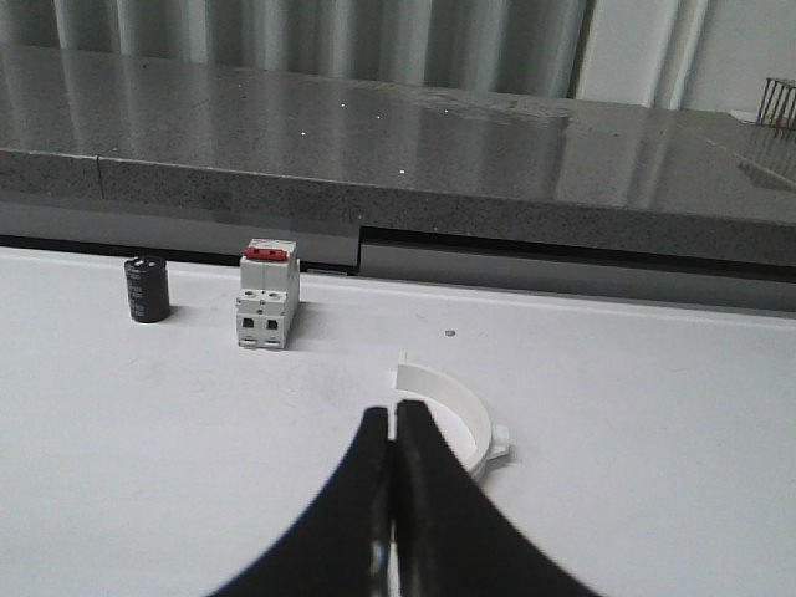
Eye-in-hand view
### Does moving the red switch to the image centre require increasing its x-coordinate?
Yes

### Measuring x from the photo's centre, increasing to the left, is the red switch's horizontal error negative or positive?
Positive

